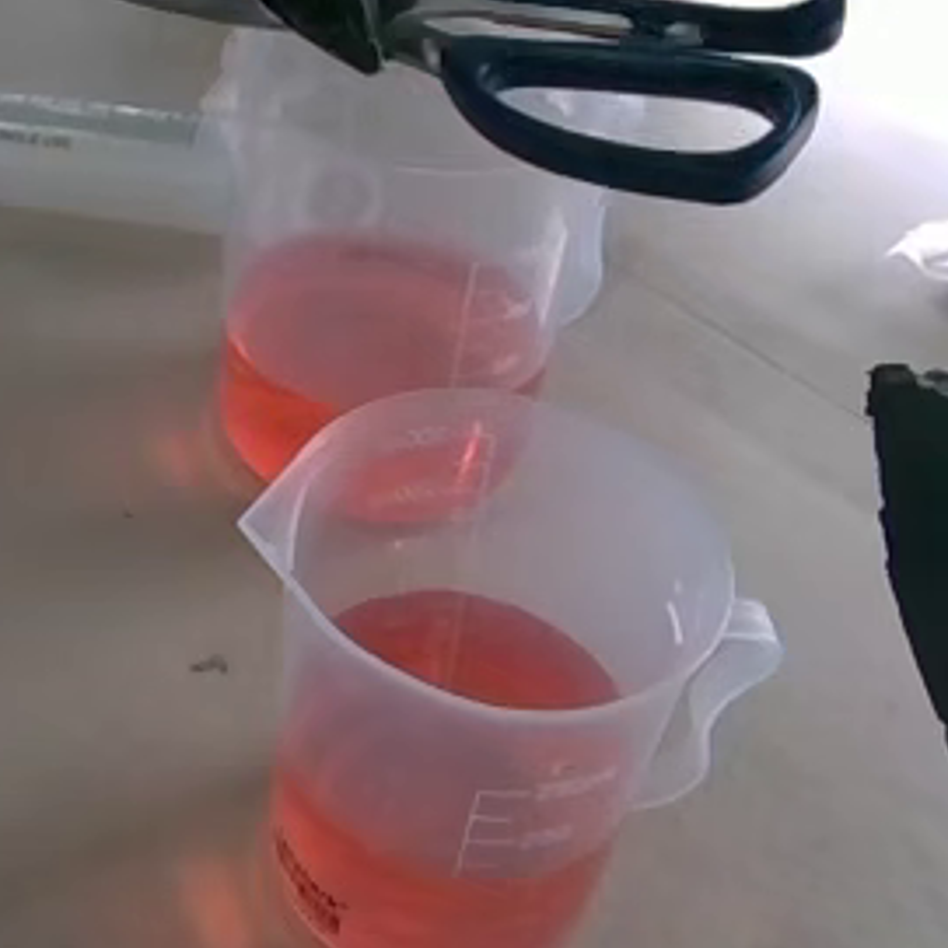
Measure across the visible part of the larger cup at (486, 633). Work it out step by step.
True span ≈ 10.5 cm
Edge pixels: (280, 872), (646, 449)
Apparent span = √((646 − 280)² + (872 − 449)²) = 559 px
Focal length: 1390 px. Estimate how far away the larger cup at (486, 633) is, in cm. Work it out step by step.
Depth = focal length × true span ÷ apparent span = 1390 × 10.5 ÷ 559 = 26.1 cm
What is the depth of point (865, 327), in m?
0.448
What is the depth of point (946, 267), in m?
0.467
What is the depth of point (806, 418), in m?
0.408
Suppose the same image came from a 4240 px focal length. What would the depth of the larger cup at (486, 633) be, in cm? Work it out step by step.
Depth = focal length × true span ÷ apparent span = 4240 × 10.5 ÷ 559 = 79.6 cm
